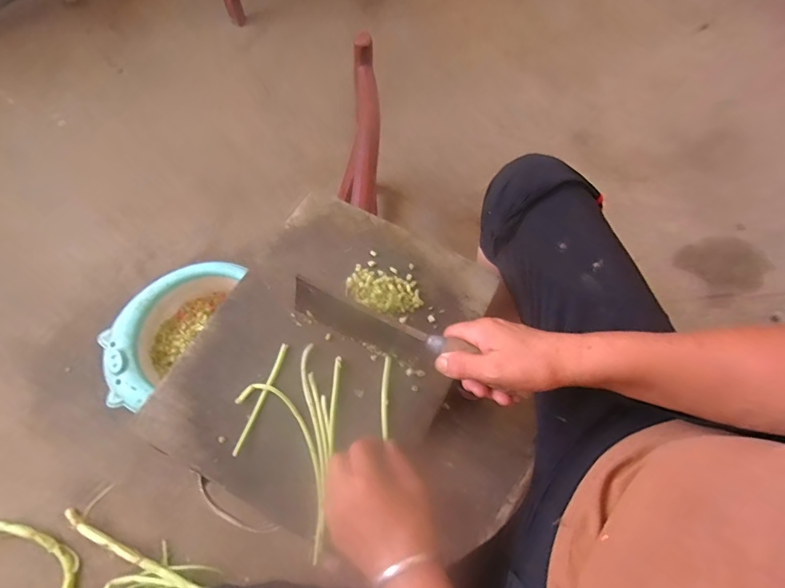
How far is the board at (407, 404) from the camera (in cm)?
48.8
